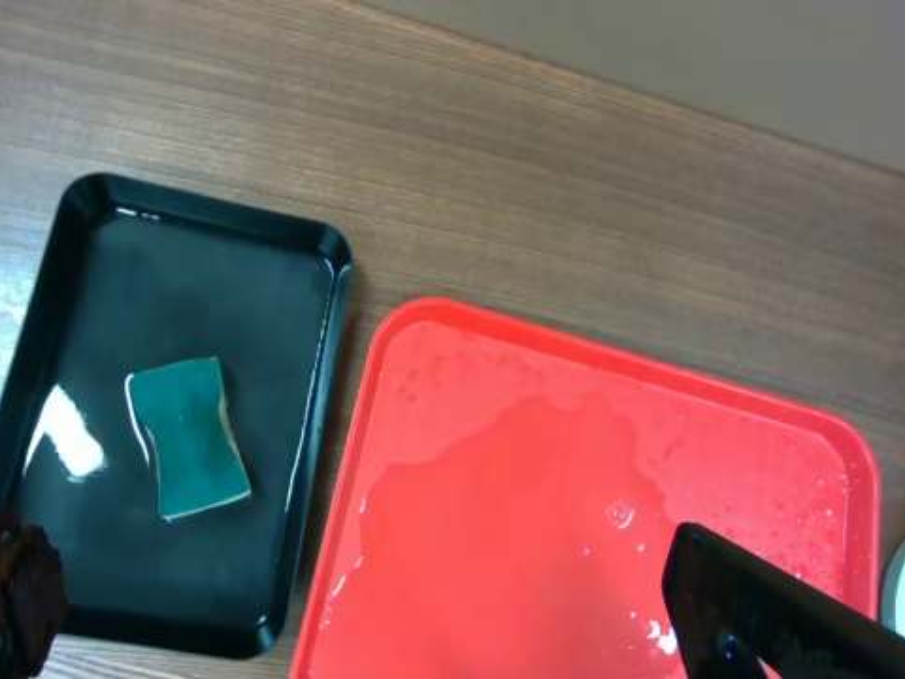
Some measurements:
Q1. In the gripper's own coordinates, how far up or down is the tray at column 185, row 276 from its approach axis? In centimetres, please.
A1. Down by 7.1 centimetres.

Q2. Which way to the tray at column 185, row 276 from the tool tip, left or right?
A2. Left.

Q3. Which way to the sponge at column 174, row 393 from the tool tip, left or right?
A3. Left.

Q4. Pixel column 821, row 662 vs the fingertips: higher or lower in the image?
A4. Lower.

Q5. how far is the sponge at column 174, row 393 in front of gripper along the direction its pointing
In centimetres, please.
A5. About 24.5 centimetres.

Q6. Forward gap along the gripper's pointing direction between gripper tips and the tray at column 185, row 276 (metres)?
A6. About 0.321 metres.

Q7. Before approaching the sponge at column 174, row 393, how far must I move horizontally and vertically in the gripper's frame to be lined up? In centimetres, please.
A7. Left by 11.3 centimetres, then down by 11.8 centimetres.

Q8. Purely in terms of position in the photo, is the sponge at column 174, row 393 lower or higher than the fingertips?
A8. Higher.

